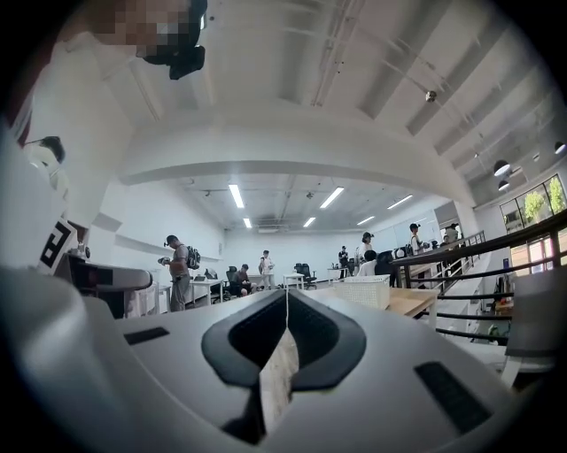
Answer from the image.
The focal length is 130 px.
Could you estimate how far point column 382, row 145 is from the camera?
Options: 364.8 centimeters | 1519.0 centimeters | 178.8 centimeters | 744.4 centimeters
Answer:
178.8 centimeters
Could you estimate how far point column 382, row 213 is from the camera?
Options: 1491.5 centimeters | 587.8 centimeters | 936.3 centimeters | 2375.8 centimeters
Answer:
587.8 centimeters
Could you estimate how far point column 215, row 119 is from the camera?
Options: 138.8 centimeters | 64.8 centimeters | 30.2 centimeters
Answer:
138.8 centimeters
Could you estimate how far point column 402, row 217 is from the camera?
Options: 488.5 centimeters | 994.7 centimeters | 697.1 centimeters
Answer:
488.5 centimeters
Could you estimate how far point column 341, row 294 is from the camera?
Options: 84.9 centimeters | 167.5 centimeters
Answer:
84.9 centimeters
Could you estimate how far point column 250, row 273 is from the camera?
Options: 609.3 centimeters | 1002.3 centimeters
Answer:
609.3 centimeters
